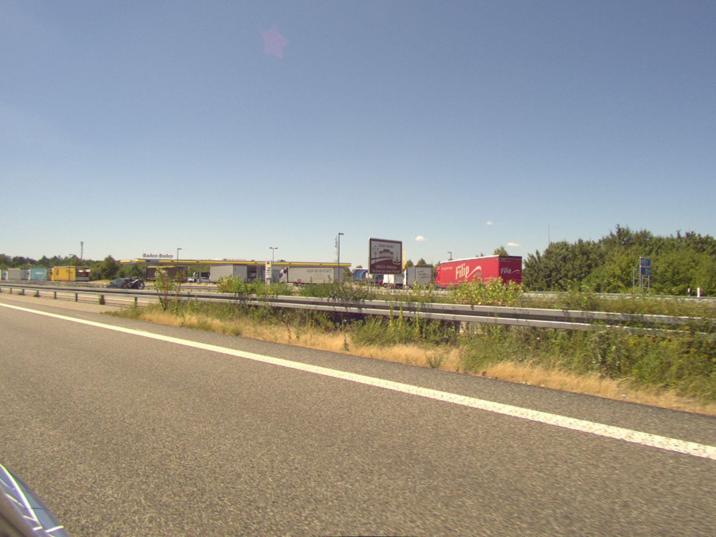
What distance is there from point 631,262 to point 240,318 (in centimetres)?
3972

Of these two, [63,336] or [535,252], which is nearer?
[63,336]

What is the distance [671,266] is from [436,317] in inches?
1532

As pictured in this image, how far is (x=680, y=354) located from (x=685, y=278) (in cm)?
3982

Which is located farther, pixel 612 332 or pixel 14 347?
pixel 14 347

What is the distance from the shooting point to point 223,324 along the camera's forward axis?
38.9ft

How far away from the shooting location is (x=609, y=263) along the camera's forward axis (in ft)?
135

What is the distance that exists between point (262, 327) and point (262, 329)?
14 cm

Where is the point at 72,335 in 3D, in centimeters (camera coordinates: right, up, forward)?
(-689, -157, 1103)

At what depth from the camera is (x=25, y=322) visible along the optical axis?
14.1m

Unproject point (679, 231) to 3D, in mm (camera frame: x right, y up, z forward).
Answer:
(32685, 3702, 44288)

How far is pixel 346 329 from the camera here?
1063 centimetres

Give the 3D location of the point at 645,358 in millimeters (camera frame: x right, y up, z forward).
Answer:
(3957, -1200, 6009)

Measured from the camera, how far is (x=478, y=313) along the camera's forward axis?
8.14 metres

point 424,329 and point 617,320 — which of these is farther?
point 424,329

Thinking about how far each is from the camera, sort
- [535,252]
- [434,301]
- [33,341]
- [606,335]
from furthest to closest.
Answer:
[535,252] → [33,341] → [434,301] → [606,335]

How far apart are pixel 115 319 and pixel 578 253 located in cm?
4463

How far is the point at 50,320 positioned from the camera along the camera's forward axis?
579 inches

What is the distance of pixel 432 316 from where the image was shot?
875 centimetres

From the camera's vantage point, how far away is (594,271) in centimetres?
4483

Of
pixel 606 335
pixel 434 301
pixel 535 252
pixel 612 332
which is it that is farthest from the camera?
pixel 535 252

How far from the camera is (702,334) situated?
5.79 meters

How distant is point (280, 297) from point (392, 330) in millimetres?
4192
